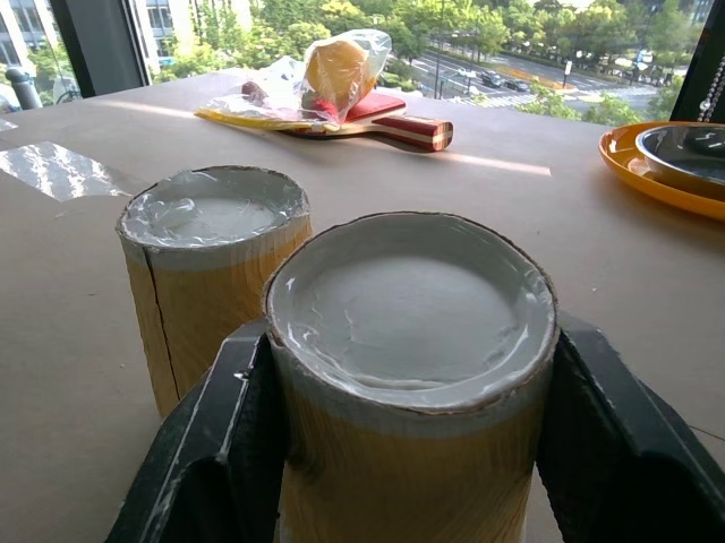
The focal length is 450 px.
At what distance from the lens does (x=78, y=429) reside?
0.164m

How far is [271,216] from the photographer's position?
125 mm

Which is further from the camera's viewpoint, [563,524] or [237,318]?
[237,318]

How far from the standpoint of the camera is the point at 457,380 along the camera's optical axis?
68 millimetres

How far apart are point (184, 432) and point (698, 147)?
0.465 meters

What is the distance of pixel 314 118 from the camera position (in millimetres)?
464

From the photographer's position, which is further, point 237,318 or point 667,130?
point 667,130

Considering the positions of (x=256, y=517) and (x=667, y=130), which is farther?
(x=667, y=130)

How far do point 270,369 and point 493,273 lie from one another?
0.046 m

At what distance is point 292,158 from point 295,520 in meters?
0.357

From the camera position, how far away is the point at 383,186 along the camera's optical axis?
353 mm

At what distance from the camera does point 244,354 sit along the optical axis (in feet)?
0.246

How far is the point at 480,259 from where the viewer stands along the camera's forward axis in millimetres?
91

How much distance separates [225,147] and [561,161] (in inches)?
12.28

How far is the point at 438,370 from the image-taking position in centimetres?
7.0

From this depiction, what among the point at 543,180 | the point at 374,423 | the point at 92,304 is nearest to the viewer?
the point at 374,423

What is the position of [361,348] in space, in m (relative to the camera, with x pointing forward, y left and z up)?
(0.075, -0.001, -0.012)

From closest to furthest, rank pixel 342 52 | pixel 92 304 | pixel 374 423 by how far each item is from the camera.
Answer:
1. pixel 374 423
2. pixel 92 304
3. pixel 342 52

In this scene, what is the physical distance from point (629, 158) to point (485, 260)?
368 mm

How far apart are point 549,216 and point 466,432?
0.273 m

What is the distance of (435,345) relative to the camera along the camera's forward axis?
0.075 meters

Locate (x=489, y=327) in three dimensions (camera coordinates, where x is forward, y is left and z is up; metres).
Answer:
(0.078, -0.023, -0.009)

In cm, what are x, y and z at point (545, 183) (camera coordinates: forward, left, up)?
(35.5, -14.8, 7.1)
